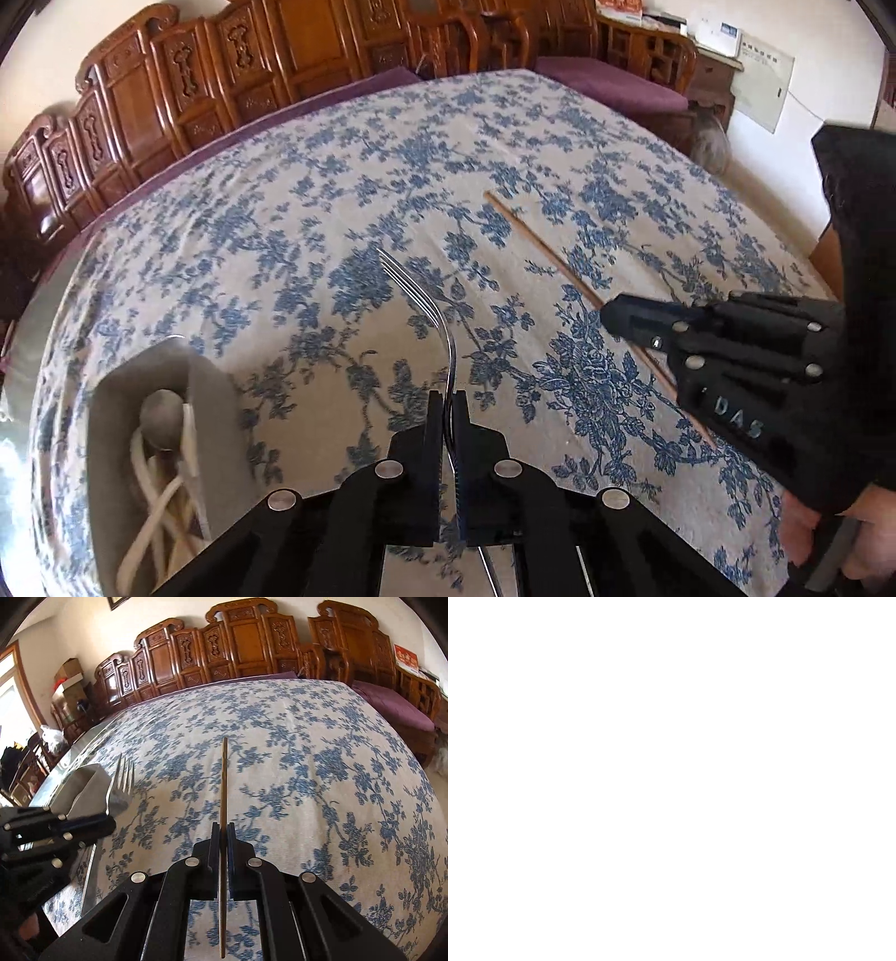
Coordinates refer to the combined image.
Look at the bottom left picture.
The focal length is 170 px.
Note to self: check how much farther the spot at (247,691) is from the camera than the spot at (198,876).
37.3 centimetres
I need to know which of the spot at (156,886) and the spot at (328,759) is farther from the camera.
the spot at (328,759)
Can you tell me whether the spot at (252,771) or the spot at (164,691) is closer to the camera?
the spot at (252,771)
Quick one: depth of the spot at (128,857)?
17.0 centimetres
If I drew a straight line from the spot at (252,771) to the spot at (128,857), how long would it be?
18.8 centimetres
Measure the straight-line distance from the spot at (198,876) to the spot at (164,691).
152.8 centimetres
